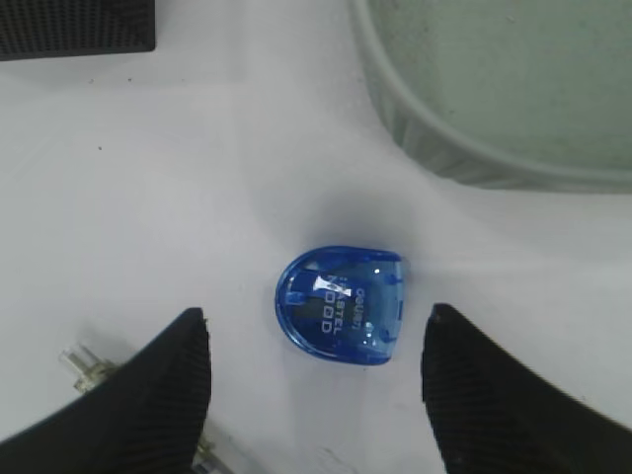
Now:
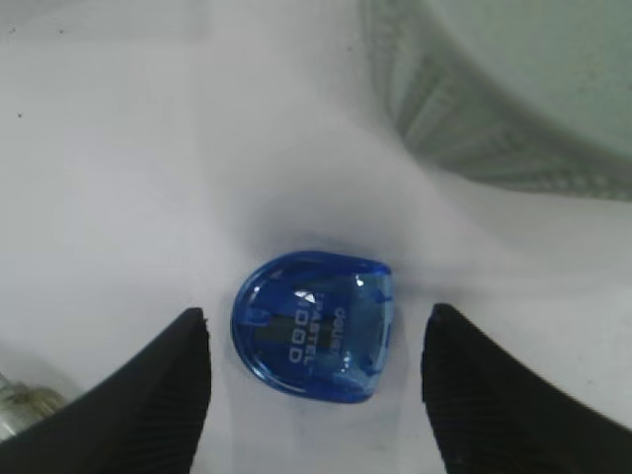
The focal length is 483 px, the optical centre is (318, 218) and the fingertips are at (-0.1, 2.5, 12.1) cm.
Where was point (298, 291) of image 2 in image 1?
[326, 277]
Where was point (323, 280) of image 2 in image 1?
[345, 268]
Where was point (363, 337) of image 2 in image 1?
[380, 312]
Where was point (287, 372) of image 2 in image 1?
[321, 341]
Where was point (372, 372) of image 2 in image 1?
[389, 340]
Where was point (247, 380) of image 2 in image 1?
[290, 349]
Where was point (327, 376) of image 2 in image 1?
[352, 344]
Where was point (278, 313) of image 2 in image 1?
[311, 295]
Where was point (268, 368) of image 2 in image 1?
[305, 339]
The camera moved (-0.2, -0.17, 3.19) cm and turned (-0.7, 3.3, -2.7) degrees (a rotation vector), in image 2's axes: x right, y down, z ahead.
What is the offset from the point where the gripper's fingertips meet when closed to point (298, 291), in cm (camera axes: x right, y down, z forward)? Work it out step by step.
Same point in image 1: (326, 277)
Lens distortion: small
With the camera's turn undone = (326, 277) rotated by (0.7, -3.3, 2.7) degrees = (296, 271)
Shift in y = 271 - 291 = -20 px
Pixels from centre = 271 - 218 = 53 px
Depth = (focal length * move down - pixels from centre * move ahead) / shift = (483 * (-0.17) - 53 * 3.19) / (-20) = (-82.11 - 169.07) / (-20) = -251.18 / (-20) = 12.6 cm
Right of the camera = (x - centre x) * depth / focal length = (298 - 318) * 12.6 / 483 = -0.5 cm
Down from the camera = (y - centre y) * depth / focal length = (291 - 218) * 12.6 / 483 = 1.9 cm
Offset = (right, down, depth) - fingertips = (-0.5, 1.9, 12.6) - (-0.1, 2.5, 12.1) = (-0.4, -0.6, 0.5) cm
Between the fingers? maybe
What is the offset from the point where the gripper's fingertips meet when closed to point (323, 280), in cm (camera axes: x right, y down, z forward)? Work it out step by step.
Same point in image 1: (345, 268)
Lens distortion: small, but the point shifts too little to triangulate reliably
Estimated depth ~ 12.3 cm
Right of the camera = (x - centre x) * depth / focal length = (323 - 318) * 12.3 / 483 = 0.1 cm
Down from the camera = (y - centre y) * depth / focal length = (280 - 218) * 12.3 / 483 = 1.6 cm
Offset = (right, down, depth) - fingertips = (0.1, 1.6, 12.3) - (-0.1, 2.5, 12.1) = (0.2, -0.9, 0.2) cm
Between the fingers? maybe
